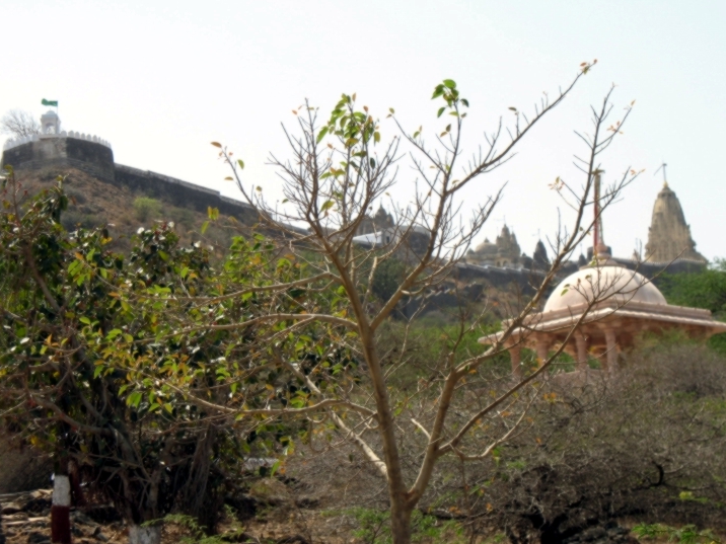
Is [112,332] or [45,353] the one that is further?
[45,353]

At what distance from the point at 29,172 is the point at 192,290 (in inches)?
1235

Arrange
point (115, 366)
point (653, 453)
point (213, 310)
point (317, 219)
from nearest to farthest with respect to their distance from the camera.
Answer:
point (317, 219), point (213, 310), point (115, 366), point (653, 453)

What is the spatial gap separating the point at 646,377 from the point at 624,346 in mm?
6377

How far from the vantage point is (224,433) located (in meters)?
7.58

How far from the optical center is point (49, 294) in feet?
23.9

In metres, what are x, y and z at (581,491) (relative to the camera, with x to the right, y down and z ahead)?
(1.60, 1.61, 7.28)

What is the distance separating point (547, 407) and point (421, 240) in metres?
28.8

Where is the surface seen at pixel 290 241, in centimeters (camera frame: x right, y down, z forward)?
(-32, -13, 436)

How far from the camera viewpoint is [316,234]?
4.03 meters

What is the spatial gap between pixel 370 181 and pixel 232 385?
1939 millimetres

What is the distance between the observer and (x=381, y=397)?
13.9 ft

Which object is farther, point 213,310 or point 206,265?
point 206,265

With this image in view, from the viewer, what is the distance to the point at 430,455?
14.0 ft

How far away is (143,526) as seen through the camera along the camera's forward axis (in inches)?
275

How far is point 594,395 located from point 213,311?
4103 millimetres

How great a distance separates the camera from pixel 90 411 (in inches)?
286

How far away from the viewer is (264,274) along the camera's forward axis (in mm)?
4979

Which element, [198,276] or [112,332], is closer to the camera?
[112,332]

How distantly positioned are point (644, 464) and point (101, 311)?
4.16 meters

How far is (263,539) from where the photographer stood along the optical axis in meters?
7.89

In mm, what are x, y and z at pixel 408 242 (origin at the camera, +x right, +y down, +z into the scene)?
(200, -130, 4398)

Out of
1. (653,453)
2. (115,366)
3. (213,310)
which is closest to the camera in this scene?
(213,310)
